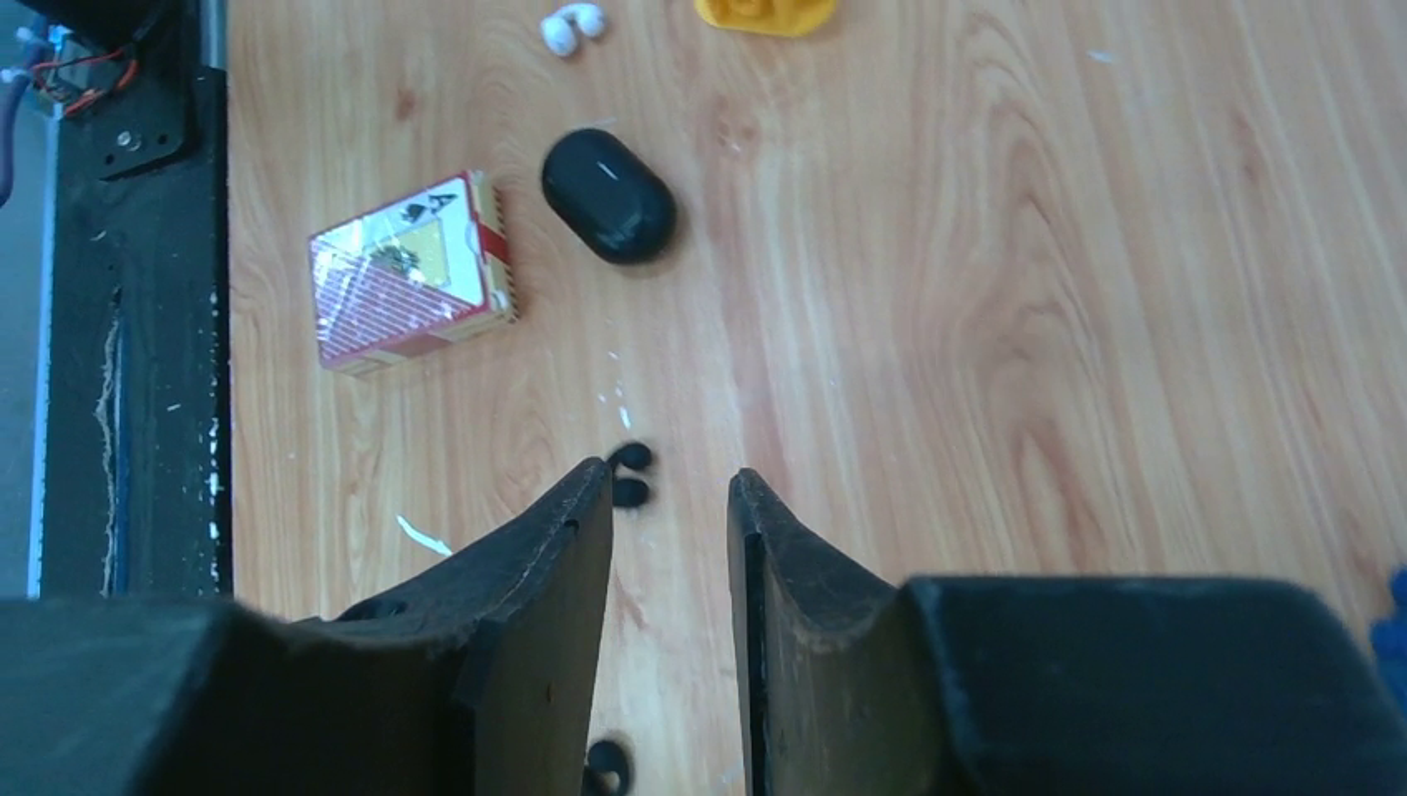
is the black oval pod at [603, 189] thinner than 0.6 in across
No.

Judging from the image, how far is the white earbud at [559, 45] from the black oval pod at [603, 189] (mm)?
85 mm.

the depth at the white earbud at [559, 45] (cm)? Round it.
31 cm.

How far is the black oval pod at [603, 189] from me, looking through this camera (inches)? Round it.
11 in.

